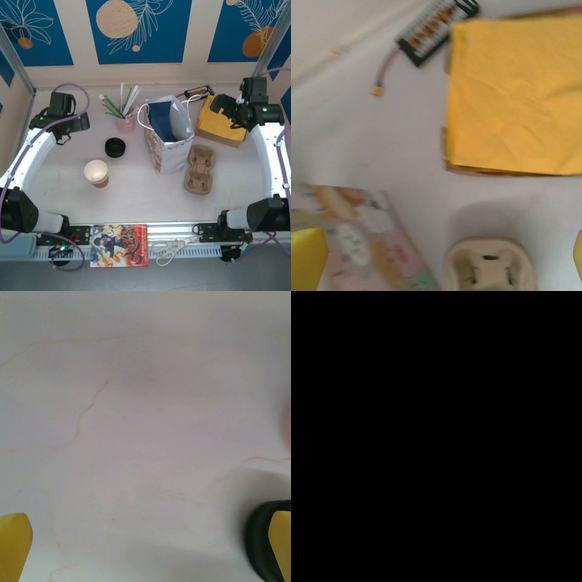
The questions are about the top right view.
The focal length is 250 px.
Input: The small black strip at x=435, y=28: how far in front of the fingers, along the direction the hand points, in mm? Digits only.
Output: 398
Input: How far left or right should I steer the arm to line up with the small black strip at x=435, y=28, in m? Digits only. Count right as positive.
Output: -0.024
